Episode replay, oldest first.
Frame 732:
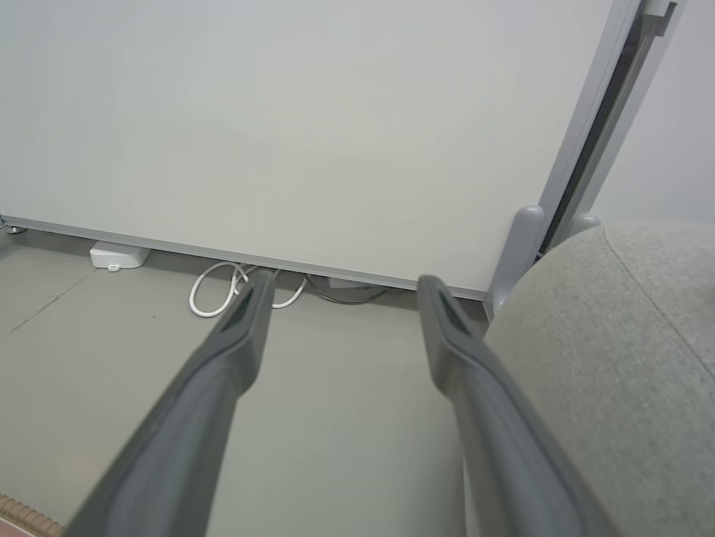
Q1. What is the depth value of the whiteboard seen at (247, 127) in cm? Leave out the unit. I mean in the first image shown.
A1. 51.9

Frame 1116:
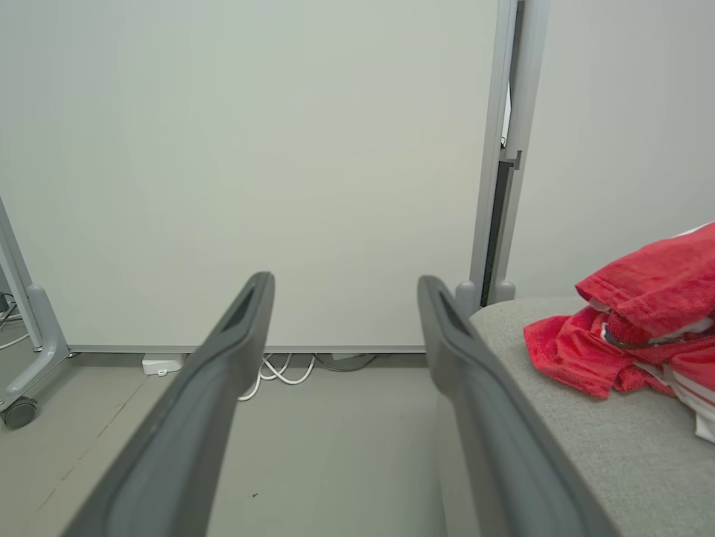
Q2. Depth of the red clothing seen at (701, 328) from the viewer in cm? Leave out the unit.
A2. 28.0

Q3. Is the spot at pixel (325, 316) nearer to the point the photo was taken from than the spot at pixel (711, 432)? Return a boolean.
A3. False

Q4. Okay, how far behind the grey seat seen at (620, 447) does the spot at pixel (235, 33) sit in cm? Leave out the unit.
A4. 31.5

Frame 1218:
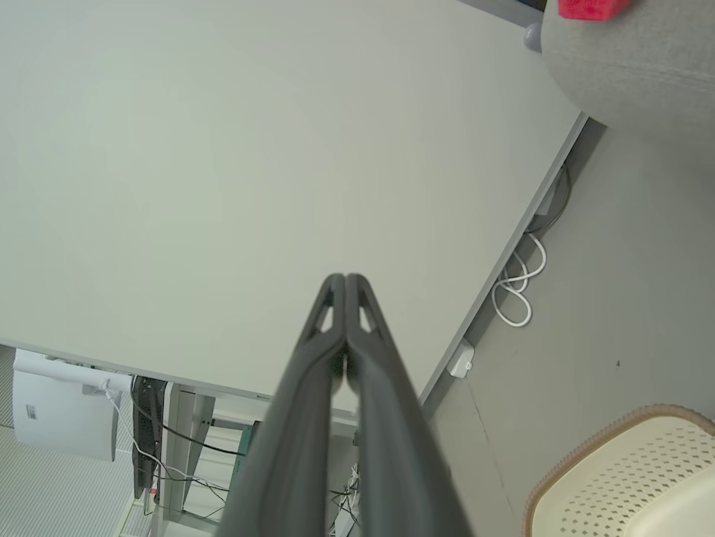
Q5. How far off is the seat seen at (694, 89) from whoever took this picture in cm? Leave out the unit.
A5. 20.4

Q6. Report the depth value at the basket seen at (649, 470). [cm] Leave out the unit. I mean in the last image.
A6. 42.3

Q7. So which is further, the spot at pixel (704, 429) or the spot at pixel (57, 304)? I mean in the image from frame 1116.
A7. spot at pixel (57, 304)

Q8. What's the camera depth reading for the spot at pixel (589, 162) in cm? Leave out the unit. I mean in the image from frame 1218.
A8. 71.8

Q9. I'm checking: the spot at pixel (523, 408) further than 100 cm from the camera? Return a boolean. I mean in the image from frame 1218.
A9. False

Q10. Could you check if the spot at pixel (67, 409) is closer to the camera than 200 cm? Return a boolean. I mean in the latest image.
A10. True

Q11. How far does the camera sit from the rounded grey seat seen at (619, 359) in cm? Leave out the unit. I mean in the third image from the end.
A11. 17.9

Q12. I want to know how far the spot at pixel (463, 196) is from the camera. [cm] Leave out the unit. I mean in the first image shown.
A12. 53.9

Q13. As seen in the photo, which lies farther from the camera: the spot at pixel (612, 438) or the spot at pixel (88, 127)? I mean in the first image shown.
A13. spot at pixel (88, 127)

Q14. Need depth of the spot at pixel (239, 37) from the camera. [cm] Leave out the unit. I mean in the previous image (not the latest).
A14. 58.1

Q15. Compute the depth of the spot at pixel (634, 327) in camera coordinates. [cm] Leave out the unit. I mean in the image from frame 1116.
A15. 30.6

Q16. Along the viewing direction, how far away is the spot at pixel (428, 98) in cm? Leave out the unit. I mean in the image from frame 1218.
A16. 64.1

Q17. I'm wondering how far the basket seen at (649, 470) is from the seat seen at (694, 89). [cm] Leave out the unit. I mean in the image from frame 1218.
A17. 43.4

